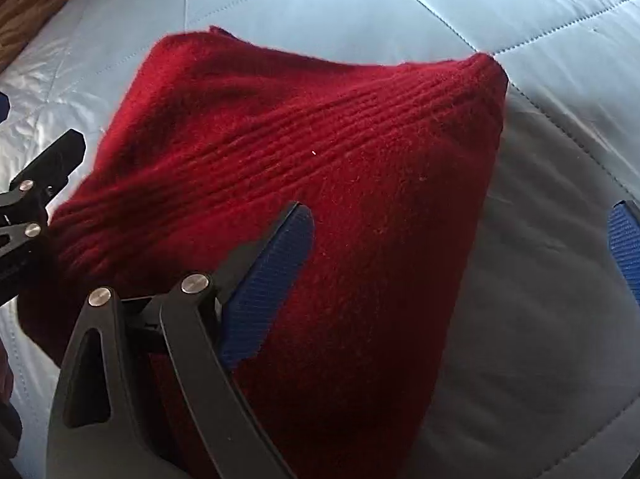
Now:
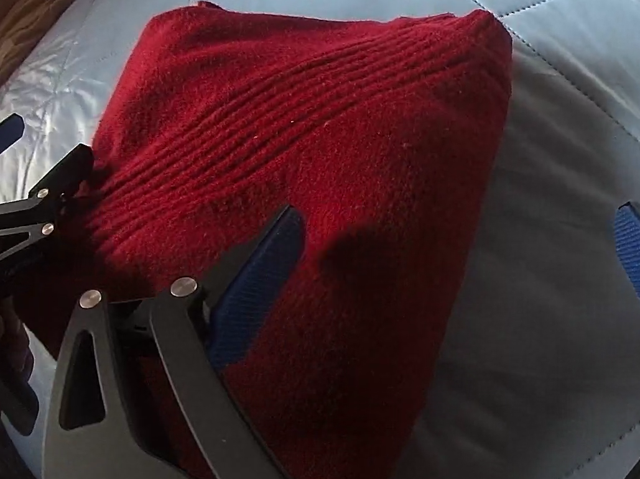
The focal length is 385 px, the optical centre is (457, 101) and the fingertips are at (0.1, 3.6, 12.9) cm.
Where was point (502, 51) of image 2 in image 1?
[499, 90]
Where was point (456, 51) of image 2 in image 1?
[460, 90]
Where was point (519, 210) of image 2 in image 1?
[507, 235]
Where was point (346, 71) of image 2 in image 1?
[362, 109]
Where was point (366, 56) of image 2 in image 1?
[379, 96]
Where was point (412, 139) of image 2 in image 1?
[426, 172]
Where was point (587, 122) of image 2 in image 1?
[566, 157]
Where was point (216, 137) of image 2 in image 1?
[235, 162]
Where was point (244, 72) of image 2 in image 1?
[265, 108]
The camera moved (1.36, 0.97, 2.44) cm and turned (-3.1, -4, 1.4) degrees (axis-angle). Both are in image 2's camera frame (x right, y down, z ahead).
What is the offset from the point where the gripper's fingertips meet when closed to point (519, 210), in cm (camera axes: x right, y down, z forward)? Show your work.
In image 1: (507, 235)
Lens distortion: small
With the camera's turn undone = (507, 235) rotated by (3.1, 4, -1.4) degrees = (537, 212)
Parallax in x = 537 − 519 = 18 px
Pixels from centre = 537 − 457 = 80 px
Depth = (focal length × move right − pixels from centre × move ahead) / parallax = (385 × 1.36 − 80 × 2.44) / 18 = (523.6 − 195.2) / 18 = 328.4 / 18 = 18.2 cm
Right of the camera ≈ 3.1 cm
Down from the camera ≈ 5.4 cm
Offset = (right, down, depth) − fingertips = (3.1, 5.4, 18.2) − (0.1, 3.6, 12.9) = (3.0, 1.8, 5.3) cm
Between the fingers? no
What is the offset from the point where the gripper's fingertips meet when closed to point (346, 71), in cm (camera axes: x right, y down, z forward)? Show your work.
In image 1: (362, 109)
Lens distortion: small
With the camera's turn undone = (362, 109) rotated by (3.1, 4, -1.4) degrees = (390, 90)
Parallax in x = 390 − 346 = 44 px
Pixels from centre = 390 − 457 = -67 px
Depth = (focal length × move right − pixels from centre × move ahead) / parallax = (385 × 1.36 − (-67) × 2.44) / 44 = (523.6 − (-163.48)) / 44 = 687.08 / 44 = 15.6 cm
Right of the camera = (x − centre x) × depth / focal length = (346 − 457) × 15.6 / 385 = -4.5 cm
Down from the camera = (y − centre y) × depth / focal length = (71 − 101) × 15.6 / 385 = -1.2 cm
Offset = (right, down, depth) − fingertips = (-4.5, -1.2, 15.6) − (0.1, 3.6, 12.9) = (-4.6, -4.8, 2.7) cm
Between the fingers? no
